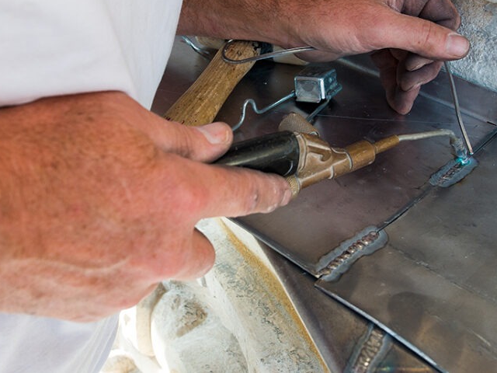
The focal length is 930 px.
What is the depth value of the solder wire @ 458,109? Answer in a sentence.
Seen from the camera, the solder wire @ 458,109 lies at a depth of 83.7 centimeters.

